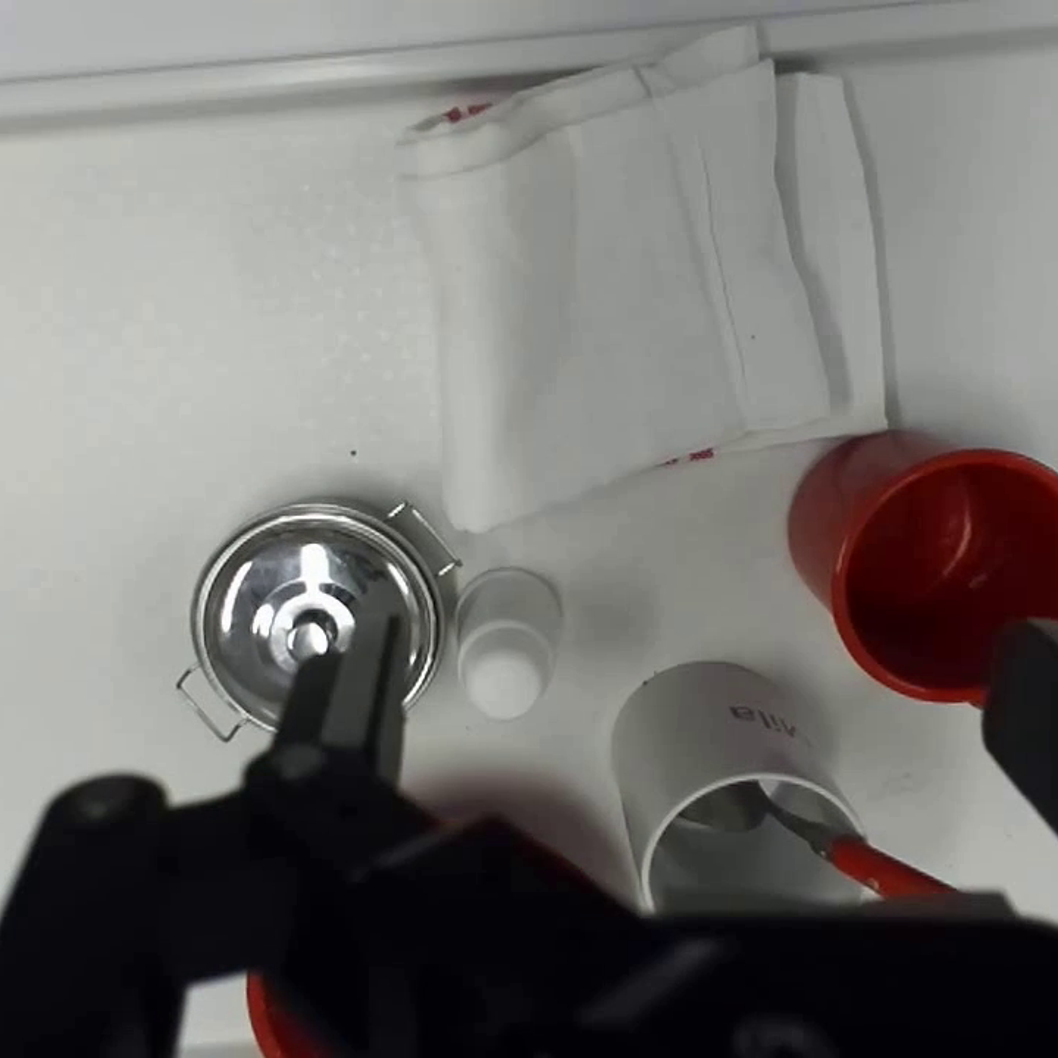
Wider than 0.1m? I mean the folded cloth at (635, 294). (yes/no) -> Yes.
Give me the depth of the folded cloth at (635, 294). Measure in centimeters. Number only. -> 39.6
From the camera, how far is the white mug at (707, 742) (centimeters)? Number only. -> 40.2
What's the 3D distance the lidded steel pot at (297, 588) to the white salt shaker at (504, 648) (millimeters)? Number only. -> 85
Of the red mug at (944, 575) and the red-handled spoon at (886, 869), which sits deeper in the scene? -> red mug
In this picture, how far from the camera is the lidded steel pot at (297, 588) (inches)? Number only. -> 16.4
